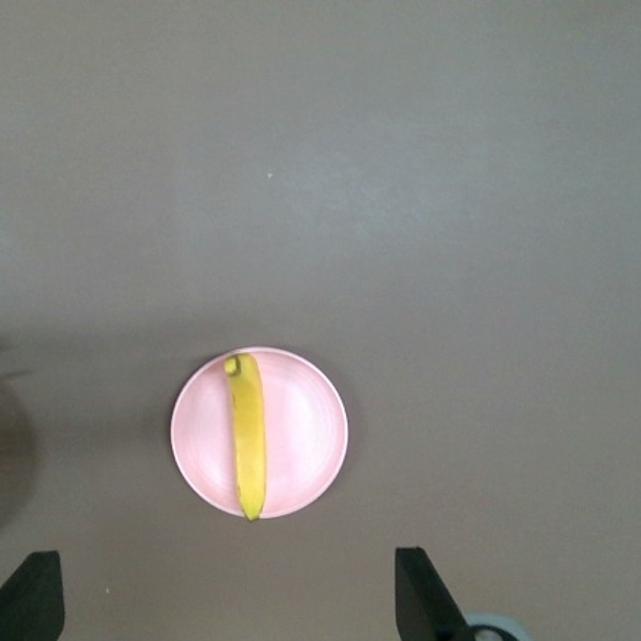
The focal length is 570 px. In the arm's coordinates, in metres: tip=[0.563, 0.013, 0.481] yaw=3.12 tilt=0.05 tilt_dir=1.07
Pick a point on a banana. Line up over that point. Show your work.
Banana: at (241, 368)
Spot straight below the gripper: (261, 338)
Gap right in the picture ~ -0.019 m
Gap up in the picture ~ -0.021 m
Picture right, in the arm's axes = (cos(yaw), sin(yaw)) = (cos(3.12), sin(3.12)) = (-1.000, 0.022)
Picture up, in the arm's axes = (-sin(yaw), cos(yaw)) = (-0.022, -1.000)
Move = gap right * picture right + gap up * picture up = -0.019 * (-1.000, 0.022) + (-0.021) * (-0.022, -1.000) = (0.019, 0.021) m
New position = tip + move = (0.563, 0.013) + (0.019, 0.021) = (0.582, 0.034) m
Distance to move = sqrt(0.019**2 + 0.021**2) = 0.028 m
Lined up already (within 0.02 m)? 0.028 >= 0.02, so no
